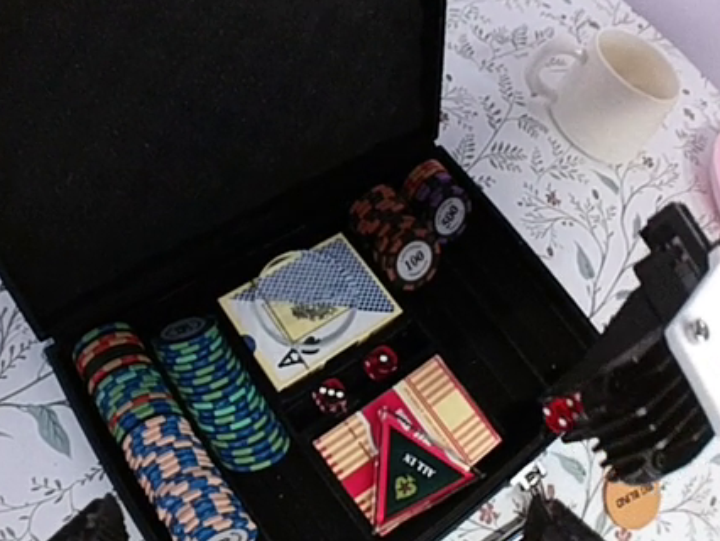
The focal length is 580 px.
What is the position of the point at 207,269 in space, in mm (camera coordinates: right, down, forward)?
(-86, 0, 319)

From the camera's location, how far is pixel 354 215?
0.360 meters

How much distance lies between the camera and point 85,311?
287 millimetres

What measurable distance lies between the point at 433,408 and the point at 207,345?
13.2 centimetres

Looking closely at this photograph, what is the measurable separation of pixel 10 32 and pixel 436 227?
28.0 centimetres

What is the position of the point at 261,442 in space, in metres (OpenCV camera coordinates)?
(-0.050, 0.088, 0.284)

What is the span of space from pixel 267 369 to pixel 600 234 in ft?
0.959

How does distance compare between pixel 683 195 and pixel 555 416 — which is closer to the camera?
pixel 555 416

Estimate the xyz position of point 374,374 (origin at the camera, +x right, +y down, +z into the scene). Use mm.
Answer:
(9, 61, 338)

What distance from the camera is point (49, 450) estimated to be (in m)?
0.287

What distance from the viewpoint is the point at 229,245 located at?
0.328m

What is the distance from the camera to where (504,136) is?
46.9 centimetres

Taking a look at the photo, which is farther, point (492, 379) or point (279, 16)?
point (492, 379)

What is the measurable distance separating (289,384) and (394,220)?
12.0cm

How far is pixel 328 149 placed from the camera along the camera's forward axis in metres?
0.355

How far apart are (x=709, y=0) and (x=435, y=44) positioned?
50.5 centimetres

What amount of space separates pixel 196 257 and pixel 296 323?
6.8cm

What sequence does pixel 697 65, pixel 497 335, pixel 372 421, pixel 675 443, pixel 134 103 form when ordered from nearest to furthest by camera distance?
1. pixel 675 443
2. pixel 134 103
3. pixel 372 421
4. pixel 497 335
5. pixel 697 65

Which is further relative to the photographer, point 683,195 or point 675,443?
point 683,195

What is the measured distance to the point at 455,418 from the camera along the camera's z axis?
323 mm

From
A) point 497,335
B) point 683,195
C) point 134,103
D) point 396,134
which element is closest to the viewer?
point 134,103

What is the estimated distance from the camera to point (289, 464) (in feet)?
0.971

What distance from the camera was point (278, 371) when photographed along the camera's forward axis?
31.5cm
